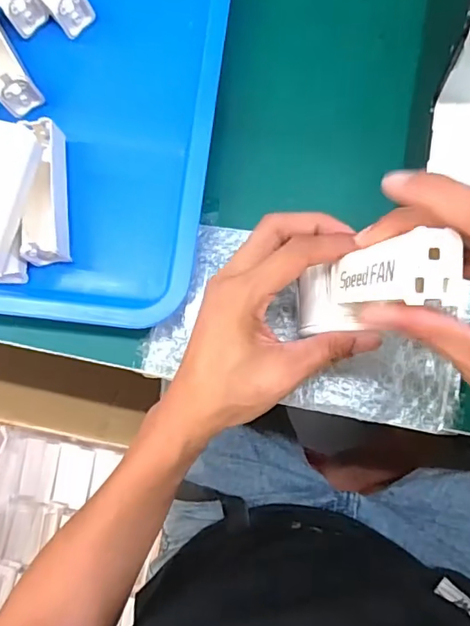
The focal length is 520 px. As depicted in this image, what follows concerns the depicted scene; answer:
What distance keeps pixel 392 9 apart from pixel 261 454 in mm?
429

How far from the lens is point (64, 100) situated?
45.5cm

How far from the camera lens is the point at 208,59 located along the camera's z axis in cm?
38.8

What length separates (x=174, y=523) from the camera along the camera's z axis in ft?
1.825

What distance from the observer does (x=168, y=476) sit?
32.5 cm

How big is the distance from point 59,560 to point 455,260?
0.310 meters

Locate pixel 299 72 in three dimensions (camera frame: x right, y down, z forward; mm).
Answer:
(54, -199, 448)

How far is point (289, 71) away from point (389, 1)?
0.311 feet

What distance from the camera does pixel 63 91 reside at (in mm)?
456

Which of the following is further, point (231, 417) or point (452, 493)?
point (452, 493)

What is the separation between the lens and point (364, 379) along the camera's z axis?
35.5 centimetres

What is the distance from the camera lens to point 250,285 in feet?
0.977

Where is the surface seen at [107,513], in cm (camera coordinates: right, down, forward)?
(-8.3, 13.1, 33.1)

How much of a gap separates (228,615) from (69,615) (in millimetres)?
112

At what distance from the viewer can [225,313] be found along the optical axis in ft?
0.985

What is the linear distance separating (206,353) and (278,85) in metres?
0.259

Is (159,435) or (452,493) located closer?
(159,435)

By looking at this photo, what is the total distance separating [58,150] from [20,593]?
320 mm

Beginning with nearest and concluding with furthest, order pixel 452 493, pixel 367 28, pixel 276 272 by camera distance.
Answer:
pixel 276 272 < pixel 367 28 < pixel 452 493

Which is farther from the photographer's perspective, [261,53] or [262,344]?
[261,53]

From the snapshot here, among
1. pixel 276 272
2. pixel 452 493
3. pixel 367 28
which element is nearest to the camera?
pixel 276 272

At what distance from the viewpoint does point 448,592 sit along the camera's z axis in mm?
417

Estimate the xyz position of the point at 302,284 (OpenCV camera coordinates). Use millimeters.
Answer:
(45, -18, 344)
